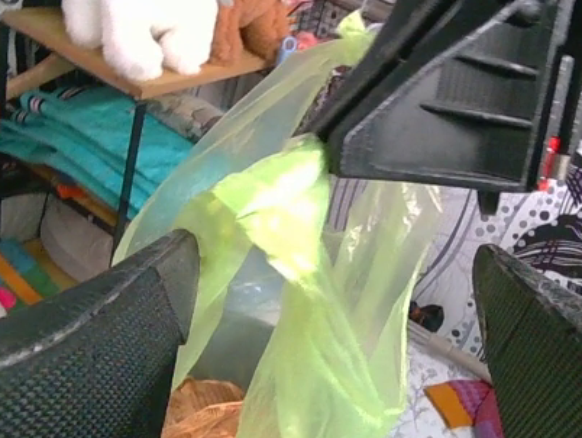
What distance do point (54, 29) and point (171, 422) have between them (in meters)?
0.423

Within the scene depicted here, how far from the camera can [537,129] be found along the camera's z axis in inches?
7.33

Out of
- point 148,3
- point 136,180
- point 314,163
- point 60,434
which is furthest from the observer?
point 136,180

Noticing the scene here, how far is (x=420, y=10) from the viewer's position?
16.9cm

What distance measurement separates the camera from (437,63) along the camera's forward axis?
0.165 metres

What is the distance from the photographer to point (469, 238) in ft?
3.045

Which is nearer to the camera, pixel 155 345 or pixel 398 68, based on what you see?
pixel 155 345

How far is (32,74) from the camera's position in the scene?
68.8 cm

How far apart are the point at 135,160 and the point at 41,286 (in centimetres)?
25.6

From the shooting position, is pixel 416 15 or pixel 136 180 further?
pixel 136 180

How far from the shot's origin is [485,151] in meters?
0.189

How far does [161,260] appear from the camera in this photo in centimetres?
12.8

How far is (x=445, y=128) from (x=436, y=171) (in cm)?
1.4

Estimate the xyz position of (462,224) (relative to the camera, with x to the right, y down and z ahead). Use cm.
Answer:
(28.7, 0.8, 92.7)

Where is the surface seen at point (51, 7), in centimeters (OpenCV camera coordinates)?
(-26.6, -23.5, 63.9)

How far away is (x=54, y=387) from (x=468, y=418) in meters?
0.822

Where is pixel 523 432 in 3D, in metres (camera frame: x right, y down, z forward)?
(0.046, 0.042, 0.109)

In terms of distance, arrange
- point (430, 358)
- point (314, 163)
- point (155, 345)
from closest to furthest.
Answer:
point (155, 345)
point (314, 163)
point (430, 358)

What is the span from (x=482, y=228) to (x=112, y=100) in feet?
1.943

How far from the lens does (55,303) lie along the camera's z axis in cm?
10.0

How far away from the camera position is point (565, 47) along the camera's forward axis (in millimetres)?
187

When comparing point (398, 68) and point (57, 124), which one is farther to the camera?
point (57, 124)

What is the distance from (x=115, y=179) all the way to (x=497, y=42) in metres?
0.515
